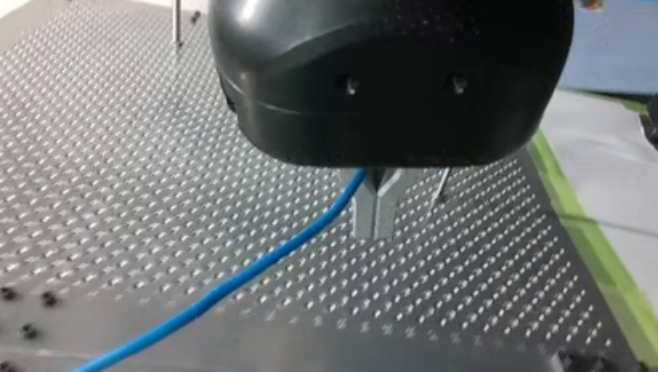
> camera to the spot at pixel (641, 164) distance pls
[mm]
790 millimetres
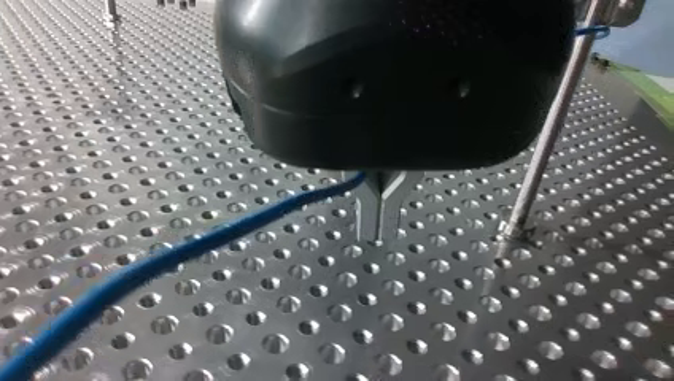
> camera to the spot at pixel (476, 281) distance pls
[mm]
211 millimetres
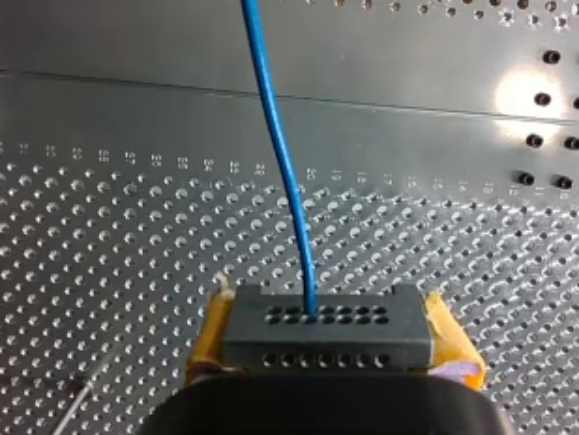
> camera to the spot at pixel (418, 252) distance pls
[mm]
454 millimetres
